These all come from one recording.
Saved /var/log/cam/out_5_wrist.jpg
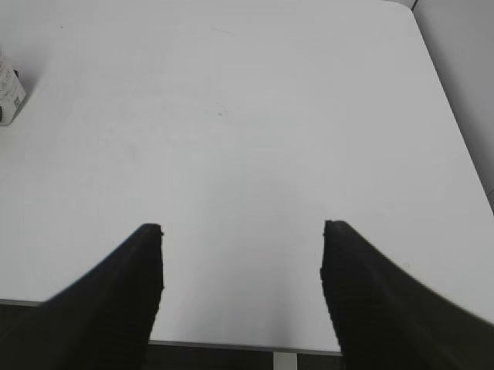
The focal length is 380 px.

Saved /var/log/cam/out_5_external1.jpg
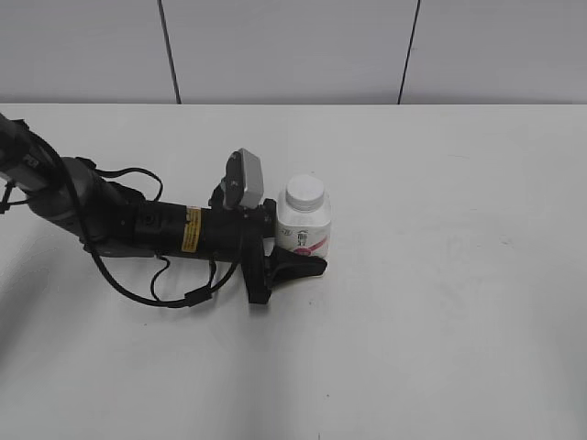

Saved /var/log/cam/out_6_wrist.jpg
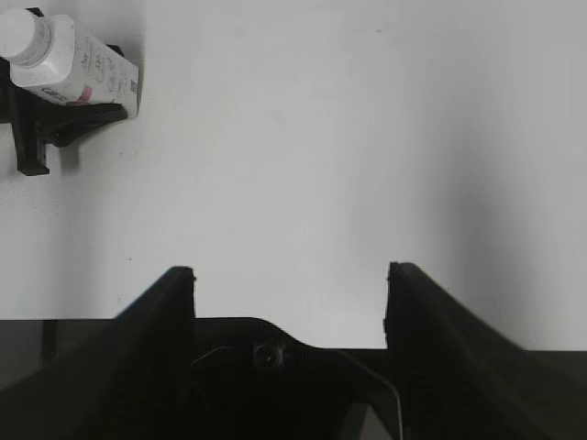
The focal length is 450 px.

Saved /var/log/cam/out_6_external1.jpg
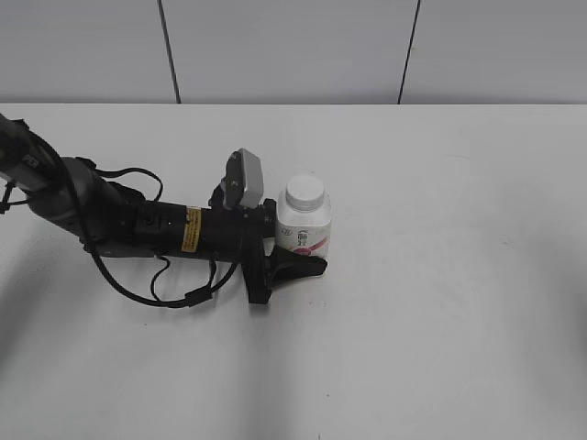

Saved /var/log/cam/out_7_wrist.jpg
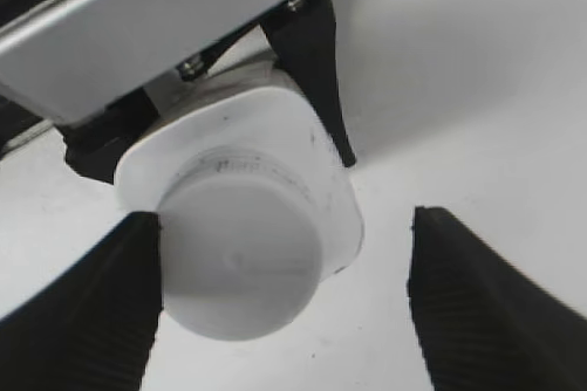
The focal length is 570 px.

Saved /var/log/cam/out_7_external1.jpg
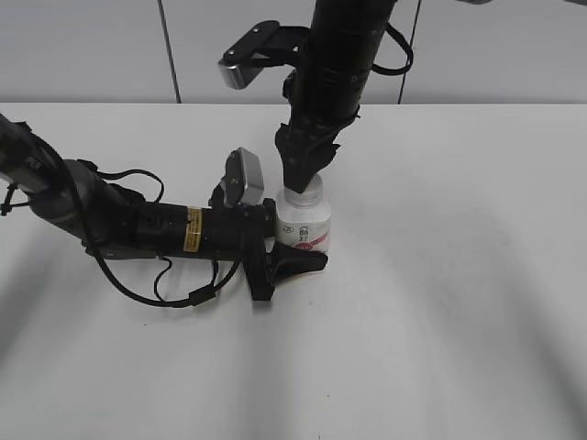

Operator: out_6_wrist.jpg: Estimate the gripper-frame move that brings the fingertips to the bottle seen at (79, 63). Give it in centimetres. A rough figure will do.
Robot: left 16 cm; up 2 cm; forward 28 cm
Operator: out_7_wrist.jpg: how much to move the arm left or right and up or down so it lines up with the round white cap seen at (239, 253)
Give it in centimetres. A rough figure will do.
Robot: left 1 cm; down 0 cm
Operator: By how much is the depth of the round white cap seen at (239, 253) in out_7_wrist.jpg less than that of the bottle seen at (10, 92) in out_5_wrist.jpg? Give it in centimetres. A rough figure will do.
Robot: 29 cm
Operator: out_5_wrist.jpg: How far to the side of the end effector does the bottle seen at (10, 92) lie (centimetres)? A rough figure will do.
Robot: left 25 cm
